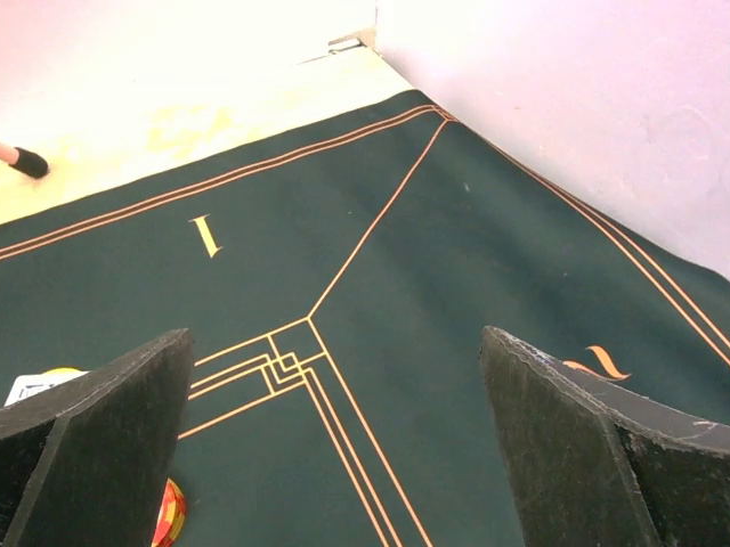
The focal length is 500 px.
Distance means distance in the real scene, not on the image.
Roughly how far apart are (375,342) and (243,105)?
0.936 ft

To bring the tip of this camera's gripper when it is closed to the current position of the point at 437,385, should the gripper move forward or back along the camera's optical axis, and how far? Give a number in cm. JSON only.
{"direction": "forward", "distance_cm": 13.8}

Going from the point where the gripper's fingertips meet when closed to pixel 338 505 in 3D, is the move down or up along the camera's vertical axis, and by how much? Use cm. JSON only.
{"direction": "down", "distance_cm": 8.8}

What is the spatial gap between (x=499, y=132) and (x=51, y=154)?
392 mm

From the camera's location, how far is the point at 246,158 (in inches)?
16.26

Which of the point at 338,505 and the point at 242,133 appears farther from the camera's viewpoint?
the point at 242,133

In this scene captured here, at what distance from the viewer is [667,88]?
29.0 centimetres

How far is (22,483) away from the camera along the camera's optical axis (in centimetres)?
6.6

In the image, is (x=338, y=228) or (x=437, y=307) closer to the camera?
(x=437, y=307)

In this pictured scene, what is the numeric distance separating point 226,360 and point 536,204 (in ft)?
0.81

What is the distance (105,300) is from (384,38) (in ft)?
1.29

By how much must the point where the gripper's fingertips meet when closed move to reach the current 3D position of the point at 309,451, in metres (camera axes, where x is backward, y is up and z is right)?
(-0.114, -0.067, -0.020)

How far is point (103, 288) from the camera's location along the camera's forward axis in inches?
12.95

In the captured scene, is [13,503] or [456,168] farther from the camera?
[456,168]

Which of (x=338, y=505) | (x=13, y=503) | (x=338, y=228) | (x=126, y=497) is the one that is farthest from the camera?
(x=338, y=228)

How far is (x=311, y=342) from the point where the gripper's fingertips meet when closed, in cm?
15.8

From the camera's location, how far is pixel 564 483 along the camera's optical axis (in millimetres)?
96

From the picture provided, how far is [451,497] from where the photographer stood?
0.814 ft

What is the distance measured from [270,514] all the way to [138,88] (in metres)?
0.41

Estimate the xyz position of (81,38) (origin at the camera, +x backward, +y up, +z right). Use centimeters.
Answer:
(-41.4, 20.4, -24.5)

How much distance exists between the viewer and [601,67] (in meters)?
0.32

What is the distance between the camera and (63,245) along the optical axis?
13.83 inches

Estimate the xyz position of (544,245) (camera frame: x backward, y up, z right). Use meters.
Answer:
(-0.348, 0.019, 0.123)

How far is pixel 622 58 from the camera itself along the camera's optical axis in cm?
30.7

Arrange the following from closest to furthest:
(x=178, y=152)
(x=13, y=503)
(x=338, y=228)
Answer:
1. (x=13, y=503)
2. (x=338, y=228)
3. (x=178, y=152)

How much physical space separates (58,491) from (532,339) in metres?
0.27

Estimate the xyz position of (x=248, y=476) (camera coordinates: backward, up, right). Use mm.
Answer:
(-253, -106, -61)
